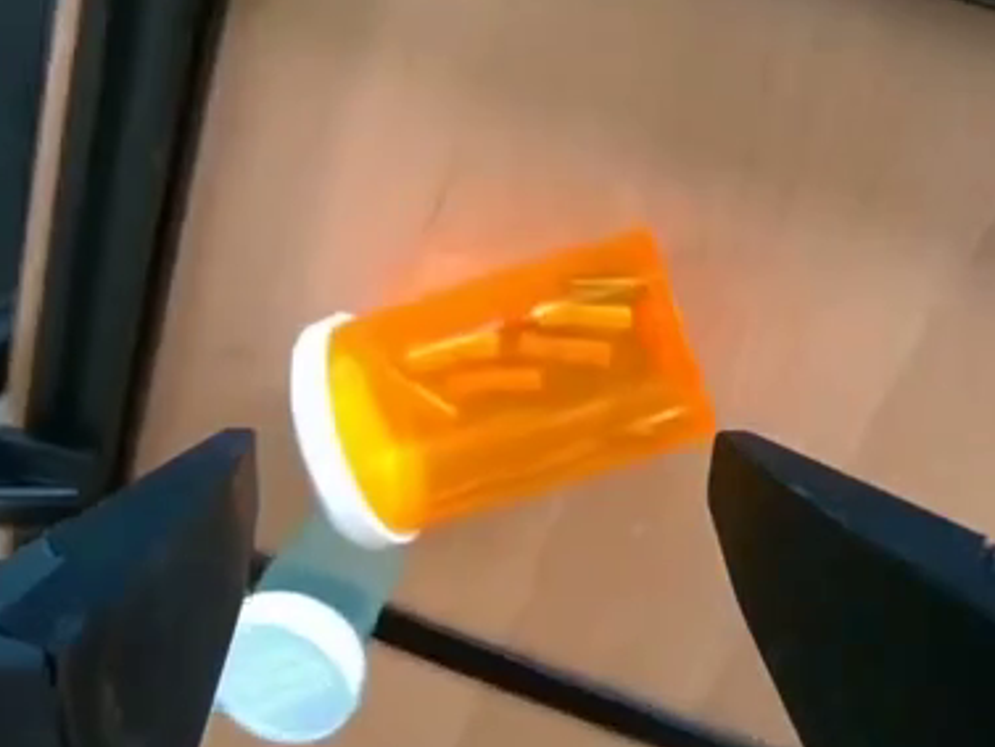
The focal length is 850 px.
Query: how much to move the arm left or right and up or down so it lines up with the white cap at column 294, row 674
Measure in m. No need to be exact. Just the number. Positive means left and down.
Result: [0.03, 0.05]
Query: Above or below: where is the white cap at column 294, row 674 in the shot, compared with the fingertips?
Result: below
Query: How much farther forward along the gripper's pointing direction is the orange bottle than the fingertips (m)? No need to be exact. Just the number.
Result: 0.06
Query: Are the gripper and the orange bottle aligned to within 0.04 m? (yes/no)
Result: yes
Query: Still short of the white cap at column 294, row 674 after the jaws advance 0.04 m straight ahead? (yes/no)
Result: no
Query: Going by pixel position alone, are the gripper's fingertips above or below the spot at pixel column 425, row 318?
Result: below
